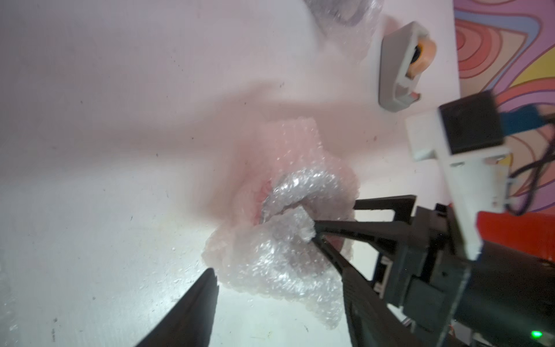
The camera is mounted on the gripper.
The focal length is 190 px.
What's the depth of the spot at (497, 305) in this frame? Estimated at 0.109 m.
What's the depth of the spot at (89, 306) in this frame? Estimated at 0.163 m.
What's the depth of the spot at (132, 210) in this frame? Estimated at 0.176 m.
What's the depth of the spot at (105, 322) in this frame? Estimated at 0.168 m.
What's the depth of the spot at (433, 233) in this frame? Estimated at 0.127 m.
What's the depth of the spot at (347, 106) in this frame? Estimated at 0.293 m.
